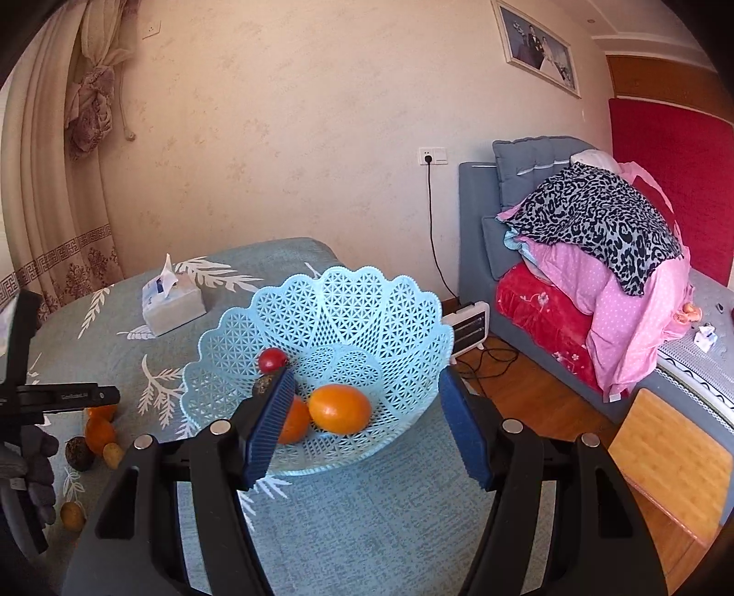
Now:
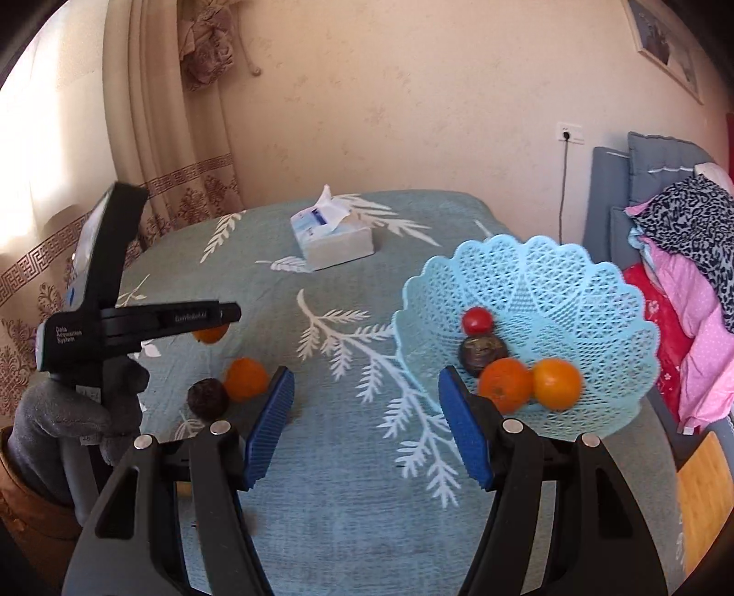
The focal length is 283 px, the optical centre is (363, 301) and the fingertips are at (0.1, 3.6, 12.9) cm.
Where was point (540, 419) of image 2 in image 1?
[329, 446]
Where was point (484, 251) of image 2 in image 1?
[280, 294]
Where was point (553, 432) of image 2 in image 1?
[331, 456]
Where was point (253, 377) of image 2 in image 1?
[104, 431]
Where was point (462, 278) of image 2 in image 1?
[261, 324]
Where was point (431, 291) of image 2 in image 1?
[230, 340]
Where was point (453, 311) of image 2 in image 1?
[254, 355]
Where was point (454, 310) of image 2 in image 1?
[255, 354]
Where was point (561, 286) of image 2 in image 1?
[361, 310]
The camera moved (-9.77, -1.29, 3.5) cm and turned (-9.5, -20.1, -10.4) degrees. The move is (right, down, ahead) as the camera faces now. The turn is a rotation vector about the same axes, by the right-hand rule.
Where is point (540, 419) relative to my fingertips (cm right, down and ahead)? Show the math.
Match in image 1: (329, 446)
Lens distortion: too large to triangulate
Depth ≈ 15.7 cm
Right of the camera ≈ 12.4 cm
Down from the camera ≈ 8.3 cm
Offset = (right, down, depth) - fingertips = (12.4, 8.3, 15.7) - (0.1, 3.6, 12.9) = (12.3, 4.7, 2.8) cm
Between the fingers? no
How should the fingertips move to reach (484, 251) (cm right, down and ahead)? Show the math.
Match in image 1: (280, 294)
Lens distortion: too large to triangulate
Depth ≈ 26.2 cm
Right of the camera ≈ 12.1 cm
Down from the camera ≈ -5.0 cm
Offset = (right, down, depth) - fingertips = (12.1, -5.0, 26.2) - (0.1, 3.6, 12.9) = (12.0, -8.6, 13.3) cm
Between the fingers? no
